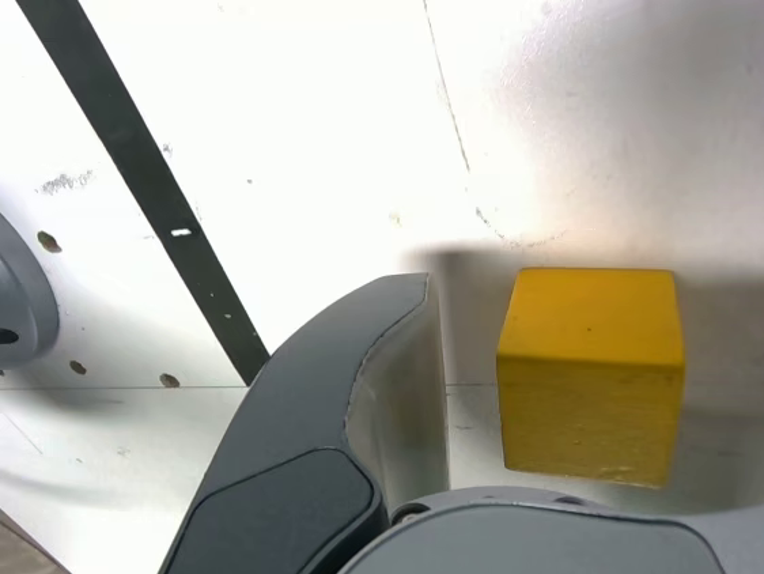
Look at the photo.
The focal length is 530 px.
**If you covered the left half of this photo with your hand, would most of the small matte yellow cube seen at (590,363) still be visible?**
Yes

**If I poke the left side of the small matte yellow cube seen at (590,363), as seen in the image, does it move closer to the narrow black strip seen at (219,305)?**
No

**Compared with the small matte yellow cube seen at (590,363), does the narrow black strip need the focus ring turned more toward infinity?**
Yes

**If a background remover erased everything farther away than the nearer of the small matte yellow cube seen at (590,363) and the narrow black strip, would the small matte yellow cube seen at (590,363) survive?**
Yes

**In an unaltered print of this photo, which half, left or right, should you tell a friend to check for the narrow black strip?**
Left

